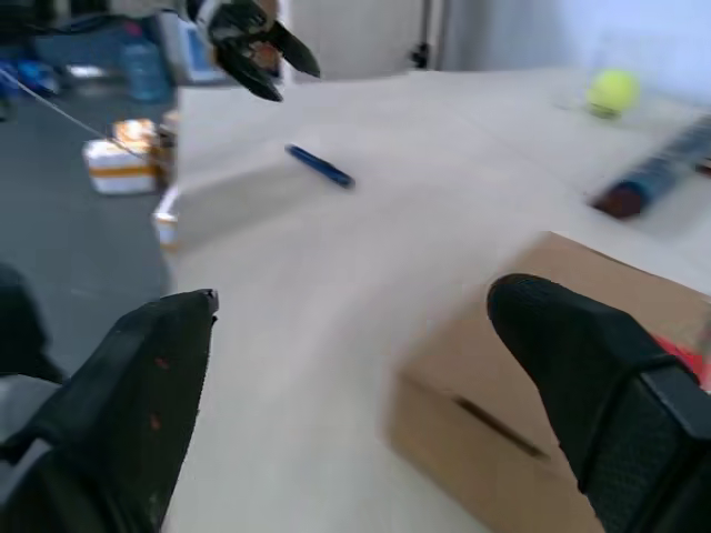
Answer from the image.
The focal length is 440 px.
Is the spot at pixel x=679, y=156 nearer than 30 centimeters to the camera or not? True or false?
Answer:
False.
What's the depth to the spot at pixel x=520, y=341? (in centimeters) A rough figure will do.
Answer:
Depth: 9 centimeters.
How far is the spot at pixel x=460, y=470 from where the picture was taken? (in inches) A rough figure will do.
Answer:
It's roughly 7 inches from the lens.
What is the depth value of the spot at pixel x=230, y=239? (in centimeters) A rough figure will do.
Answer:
36 centimeters.
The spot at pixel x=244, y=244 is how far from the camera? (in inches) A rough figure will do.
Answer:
About 14 inches from the camera.
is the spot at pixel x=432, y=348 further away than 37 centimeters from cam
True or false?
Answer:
False.
